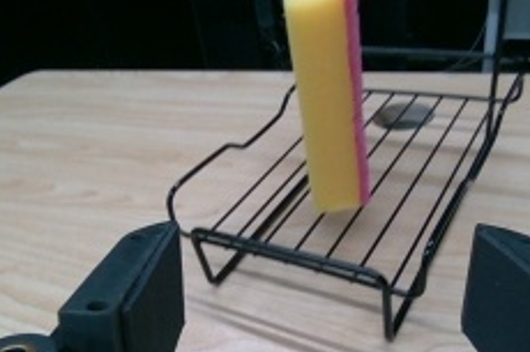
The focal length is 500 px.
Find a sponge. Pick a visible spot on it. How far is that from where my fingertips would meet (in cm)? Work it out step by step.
Where the fingertips would meet: at (321, 279), depth ~ 11.2 cm
Sponge: at (339, 63), depth ~ 21.5 cm
Forward = object depth - fingertip depth = 21.5 - 11.2 = 10.3 cm
Right of the fingertips ~ 1.6 cm
Down from the fingertips ~ -8.6 cm
Total distance = sqrt(forward**2 + right**2 + down**2) = sqrt(10.3**2 + 1.6**2 + (-8.6)**2) = 13.5 cm
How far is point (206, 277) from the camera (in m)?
0.283
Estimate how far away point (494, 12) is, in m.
1.435
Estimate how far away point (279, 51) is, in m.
1.704
